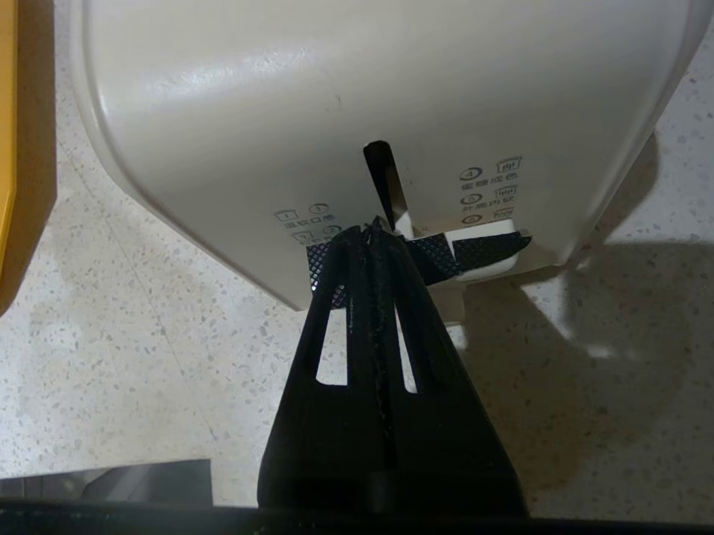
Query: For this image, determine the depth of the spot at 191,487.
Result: Around 0.239 m.
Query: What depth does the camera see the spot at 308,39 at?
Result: Around 0.081 m.
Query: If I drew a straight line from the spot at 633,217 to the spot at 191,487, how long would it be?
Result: Around 0.252 m.
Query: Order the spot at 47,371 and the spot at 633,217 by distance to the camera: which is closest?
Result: The spot at 633,217.
